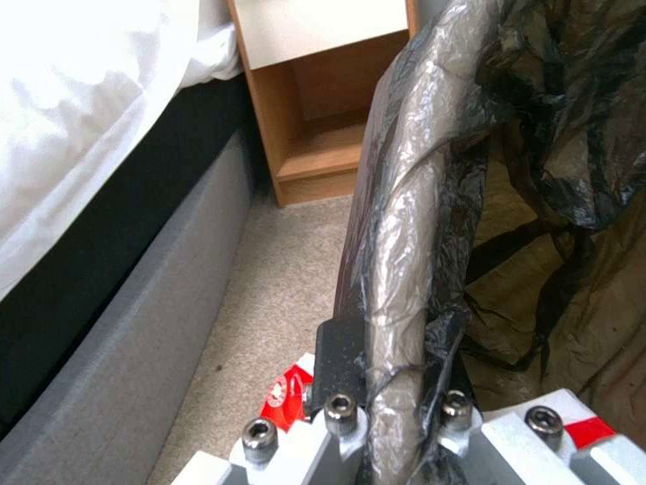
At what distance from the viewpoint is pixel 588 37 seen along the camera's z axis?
0.17 metres

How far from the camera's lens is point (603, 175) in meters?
0.20

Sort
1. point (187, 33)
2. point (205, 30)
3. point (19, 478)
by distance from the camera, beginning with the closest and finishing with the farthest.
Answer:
point (19, 478)
point (187, 33)
point (205, 30)

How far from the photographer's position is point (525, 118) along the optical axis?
191mm

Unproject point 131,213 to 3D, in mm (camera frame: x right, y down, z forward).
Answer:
(-290, -32, 658)

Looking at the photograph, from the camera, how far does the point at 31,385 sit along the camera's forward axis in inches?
19.46

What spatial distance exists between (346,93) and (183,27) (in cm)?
67.2

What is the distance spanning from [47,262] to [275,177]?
2.006 ft

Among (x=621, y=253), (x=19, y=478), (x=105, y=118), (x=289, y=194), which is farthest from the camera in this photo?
(x=289, y=194)

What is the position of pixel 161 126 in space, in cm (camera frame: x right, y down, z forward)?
(-27.1, -14.6, 73.4)

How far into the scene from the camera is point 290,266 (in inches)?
36.35

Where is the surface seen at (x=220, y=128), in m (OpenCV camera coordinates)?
(-0.225, -0.187, 0.952)

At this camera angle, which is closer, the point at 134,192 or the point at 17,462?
the point at 17,462

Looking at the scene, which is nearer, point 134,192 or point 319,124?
point 134,192

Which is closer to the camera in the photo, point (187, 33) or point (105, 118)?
point (105, 118)

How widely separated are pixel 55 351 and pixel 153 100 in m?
0.29

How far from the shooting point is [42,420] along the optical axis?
0.49 metres

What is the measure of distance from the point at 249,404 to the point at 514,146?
590 mm

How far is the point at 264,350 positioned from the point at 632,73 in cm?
67.5

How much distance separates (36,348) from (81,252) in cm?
10.7

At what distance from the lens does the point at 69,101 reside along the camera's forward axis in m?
0.50

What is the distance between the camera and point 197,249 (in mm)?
797

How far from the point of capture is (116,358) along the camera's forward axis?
1.924 feet
